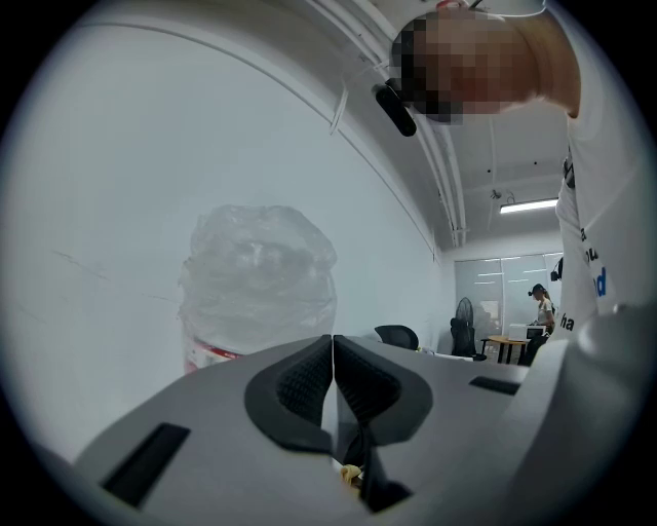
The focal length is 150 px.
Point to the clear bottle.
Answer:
(258, 288)

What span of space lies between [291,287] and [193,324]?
5.18 inches

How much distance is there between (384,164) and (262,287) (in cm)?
140.9

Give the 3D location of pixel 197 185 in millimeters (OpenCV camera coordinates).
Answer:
(-324, -185, 289)

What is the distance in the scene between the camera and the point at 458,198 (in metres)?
1.719

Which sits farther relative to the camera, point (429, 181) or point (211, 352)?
point (429, 181)

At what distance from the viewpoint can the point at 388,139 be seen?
1.323 m

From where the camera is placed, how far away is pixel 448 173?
4.595ft

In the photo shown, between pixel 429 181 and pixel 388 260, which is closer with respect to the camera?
pixel 388 260

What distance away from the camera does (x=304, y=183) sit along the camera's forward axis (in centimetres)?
53.0

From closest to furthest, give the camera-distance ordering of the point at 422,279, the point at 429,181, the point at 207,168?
1. the point at 207,168
2. the point at 422,279
3. the point at 429,181

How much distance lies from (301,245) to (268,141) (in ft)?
1.575

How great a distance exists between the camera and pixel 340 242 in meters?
0.650

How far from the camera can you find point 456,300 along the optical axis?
10.228 ft

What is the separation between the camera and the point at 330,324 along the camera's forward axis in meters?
0.218

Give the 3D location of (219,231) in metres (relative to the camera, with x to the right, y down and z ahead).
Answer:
(-0.132, -0.035, 0.161)

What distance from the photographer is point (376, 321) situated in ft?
2.722

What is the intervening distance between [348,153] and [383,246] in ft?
1.938
